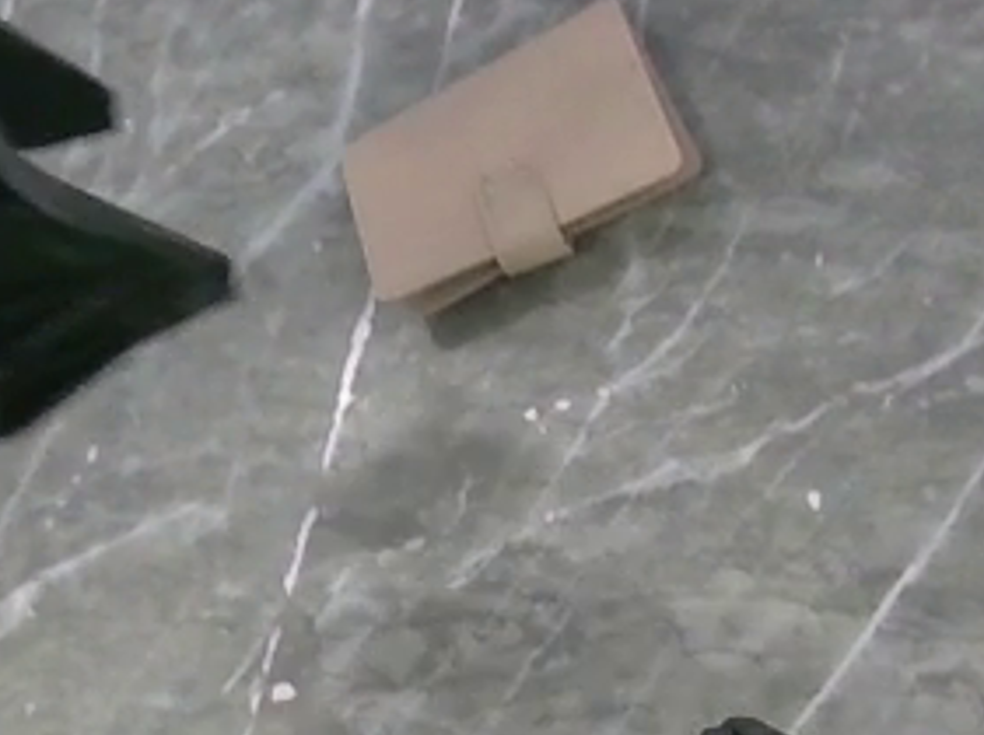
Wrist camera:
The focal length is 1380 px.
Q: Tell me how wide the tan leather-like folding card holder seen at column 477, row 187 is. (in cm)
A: roughly 10.6 cm
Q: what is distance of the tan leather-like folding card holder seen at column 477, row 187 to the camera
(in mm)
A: roughly 446 mm
